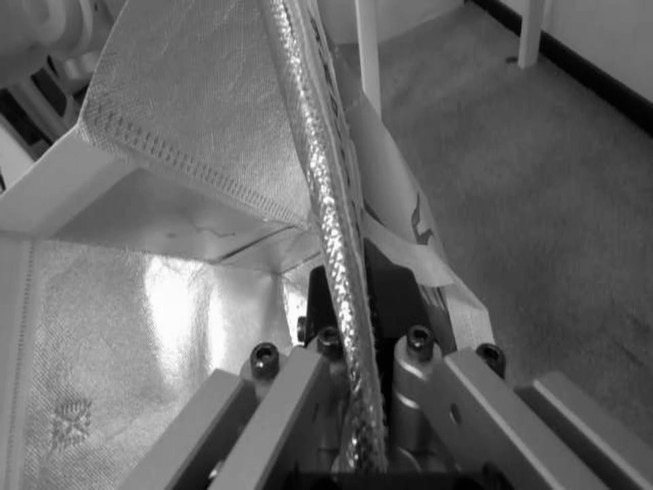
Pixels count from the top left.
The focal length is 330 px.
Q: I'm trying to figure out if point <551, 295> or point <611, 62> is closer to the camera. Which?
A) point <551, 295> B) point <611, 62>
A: A)
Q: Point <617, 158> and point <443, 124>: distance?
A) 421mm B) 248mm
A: A)
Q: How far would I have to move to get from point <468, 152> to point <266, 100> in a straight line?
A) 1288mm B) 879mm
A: B)
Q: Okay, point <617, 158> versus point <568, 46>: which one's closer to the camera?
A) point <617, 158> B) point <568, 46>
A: A)
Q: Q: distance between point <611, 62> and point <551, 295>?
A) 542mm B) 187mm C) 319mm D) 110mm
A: A)
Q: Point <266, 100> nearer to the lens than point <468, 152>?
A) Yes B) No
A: A)
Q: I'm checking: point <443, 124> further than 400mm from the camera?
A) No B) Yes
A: B)
